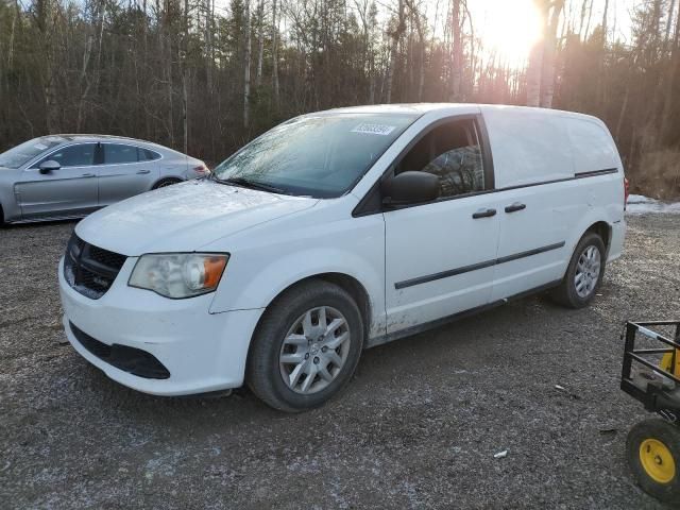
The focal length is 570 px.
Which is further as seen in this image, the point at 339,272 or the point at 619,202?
the point at 619,202

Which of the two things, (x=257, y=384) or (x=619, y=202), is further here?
(x=619, y=202)

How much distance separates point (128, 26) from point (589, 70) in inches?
940

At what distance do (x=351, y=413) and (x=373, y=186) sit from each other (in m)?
1.39

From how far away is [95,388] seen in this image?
11.8 ft

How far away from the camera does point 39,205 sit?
8.59 m

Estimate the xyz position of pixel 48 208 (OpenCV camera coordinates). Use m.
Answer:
(-4.46, -0.71, 8.67)

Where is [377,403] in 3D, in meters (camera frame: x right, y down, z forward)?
(0.23, 0.92, 3.52)

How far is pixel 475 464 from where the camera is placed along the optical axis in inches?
115

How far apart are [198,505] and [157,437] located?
66cm

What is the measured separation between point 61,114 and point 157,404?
19.2 m

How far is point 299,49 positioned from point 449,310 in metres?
27.5

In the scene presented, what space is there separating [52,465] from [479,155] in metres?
3.36

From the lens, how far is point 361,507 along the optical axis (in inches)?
102

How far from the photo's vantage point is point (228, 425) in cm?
324

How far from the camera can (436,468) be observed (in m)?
2.89

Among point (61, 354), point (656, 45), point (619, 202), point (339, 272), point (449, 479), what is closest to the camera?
point (449, 479)

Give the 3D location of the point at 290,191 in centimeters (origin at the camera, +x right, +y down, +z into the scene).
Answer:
(-32, -41, 364)

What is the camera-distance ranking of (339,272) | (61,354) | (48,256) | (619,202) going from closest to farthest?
(339,272), (61,354), (619,202), (48,256)

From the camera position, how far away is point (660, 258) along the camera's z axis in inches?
304

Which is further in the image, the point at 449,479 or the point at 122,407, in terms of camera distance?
the point at 122,407

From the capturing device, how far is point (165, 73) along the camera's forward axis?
22.0 m

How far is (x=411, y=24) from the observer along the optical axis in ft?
85.8
